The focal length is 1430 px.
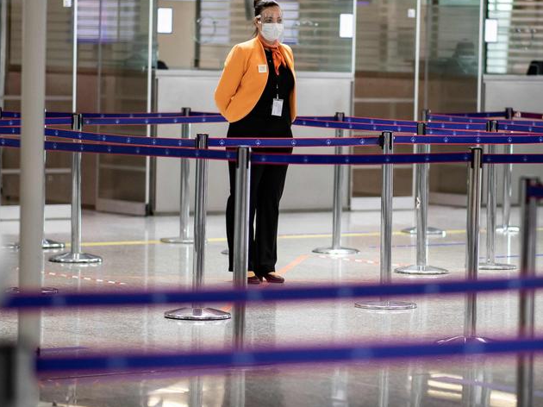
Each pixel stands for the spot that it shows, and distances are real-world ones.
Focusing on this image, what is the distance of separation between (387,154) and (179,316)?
1735mm

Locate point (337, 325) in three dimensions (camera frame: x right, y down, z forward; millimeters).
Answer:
(430, 794, 9312)

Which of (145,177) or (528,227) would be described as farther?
(145,177)

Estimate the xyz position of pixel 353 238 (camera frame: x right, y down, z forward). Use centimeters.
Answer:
(81, 34, 1406)

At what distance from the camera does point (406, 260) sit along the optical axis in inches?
491

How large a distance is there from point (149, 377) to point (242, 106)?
11.4 ft

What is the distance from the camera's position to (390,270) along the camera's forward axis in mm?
10754

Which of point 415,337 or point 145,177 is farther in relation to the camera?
point 145,177

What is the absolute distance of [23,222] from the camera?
6.58m

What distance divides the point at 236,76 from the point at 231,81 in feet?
0.18

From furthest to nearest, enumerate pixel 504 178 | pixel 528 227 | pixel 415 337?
pixel 504 178, pixel 415 337, pixel 528 227

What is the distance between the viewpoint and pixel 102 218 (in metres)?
15.4

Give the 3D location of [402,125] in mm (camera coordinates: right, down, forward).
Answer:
(1252, -743, 13553)

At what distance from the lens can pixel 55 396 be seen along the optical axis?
712cm

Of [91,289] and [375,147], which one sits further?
[375,147]

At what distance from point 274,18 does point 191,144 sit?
1833mm

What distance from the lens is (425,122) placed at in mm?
12355

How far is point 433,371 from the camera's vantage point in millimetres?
7944

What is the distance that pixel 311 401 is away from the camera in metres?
7.11

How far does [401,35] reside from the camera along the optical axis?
17.0 metres

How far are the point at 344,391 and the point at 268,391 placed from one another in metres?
0.39

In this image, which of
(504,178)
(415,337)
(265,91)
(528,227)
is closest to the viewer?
(528,227)

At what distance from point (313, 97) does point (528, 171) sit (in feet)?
9.73
